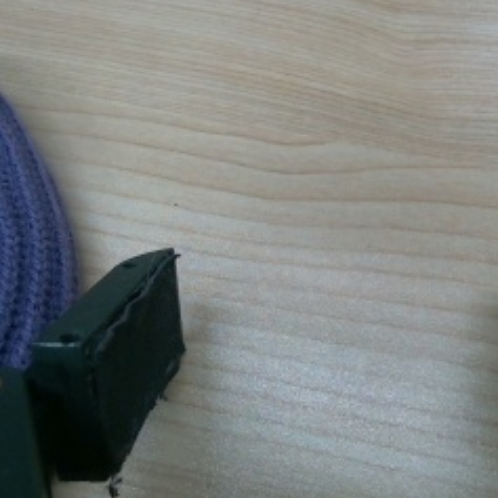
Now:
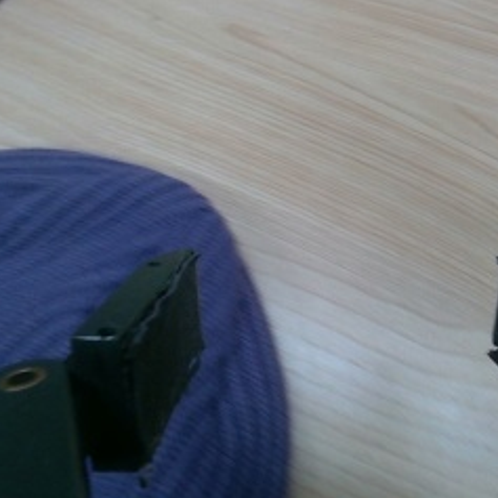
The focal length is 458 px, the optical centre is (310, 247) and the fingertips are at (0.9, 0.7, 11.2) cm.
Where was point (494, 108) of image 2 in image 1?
out of view
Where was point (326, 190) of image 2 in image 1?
[139, 39]
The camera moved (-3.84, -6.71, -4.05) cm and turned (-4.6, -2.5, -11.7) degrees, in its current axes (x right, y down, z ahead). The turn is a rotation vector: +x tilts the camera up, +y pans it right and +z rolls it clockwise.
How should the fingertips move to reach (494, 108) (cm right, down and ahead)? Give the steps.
Match in image 1: out of view, so can't triangulate
Depth by eye ≈ 20.6 cm
Right of the camera = (x − centre x) × depth / focal length = (494 − 310) × 20.6 / 458 = 8.3 cm
Down from the camera = (y − centre y) × depth / focal length = (108 − 247) × 20.6 / 458 = -6.3 cm
From the fingertips = (right, down, depth) − fingertips = (8.3, -6.3, 20.6) − (0.9, 0.7, 11.2) = (7.4, -7.0, 9.4) cm
Between the fingers? no
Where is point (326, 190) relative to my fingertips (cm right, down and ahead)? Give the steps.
Match in image 1: (139, 39)
Lens distortion: small
Corrected for the turn = (139, 39) rotated by (4.6, 2.5, 11.7) degrees = (205, -34)
Shift in y = -34 − 190 = -224 px
Pixels from centre = -34 − 247 = -281 px
Depth = (focal length × move down − pixels from centre × move ahead) / shift = (458 × (-6.71) − (-281) × (-4.05)) / (-224) = (-3073.18 − 1138.05) / (-224) = -4211.23 / (-224) = 18.8 cm
Right of the camera = (x − centre x) × depth / focal length = (326 − 310) × 18.8 / 458 = 0.7 cm
Down from the camera = (y − centre y) × depth / focal length = (190 − 247) × 18.8 / 458 = -2.3 cm
From the fingertips = (right, down, depth) − fingertips = (0.7, -2.3, 18.8) − (0.9, 0.7, 11.2) = (-0.2, -3.0, 7.6) cm
Between the fingers? no
